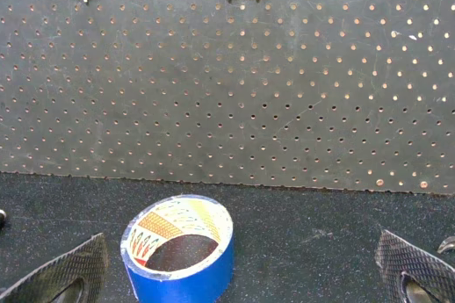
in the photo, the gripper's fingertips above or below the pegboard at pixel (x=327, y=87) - Below.
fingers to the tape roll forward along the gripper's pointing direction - 5 inches.
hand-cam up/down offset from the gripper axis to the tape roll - Down: 6 inches.
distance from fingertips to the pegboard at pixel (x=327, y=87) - 10 inches.
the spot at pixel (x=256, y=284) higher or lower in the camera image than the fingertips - Lower.
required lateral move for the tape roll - Left.
